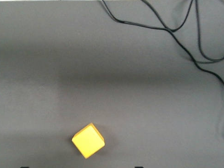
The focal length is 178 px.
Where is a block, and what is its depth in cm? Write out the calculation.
Position in the image: (88, 140)
Opposite edges: (80, 129), (96, 151)
Apparent size = √((96 − 80)² + (151 − 129)²) = 27 px
Actual size ≈ 5.6 cm
Depth = focal length × actual size ÷ apparent size = 178 × 5.6 ÷ 27 = 36.9 cm
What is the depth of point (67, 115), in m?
0.41
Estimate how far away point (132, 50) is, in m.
0.40
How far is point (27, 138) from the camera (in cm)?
42.0
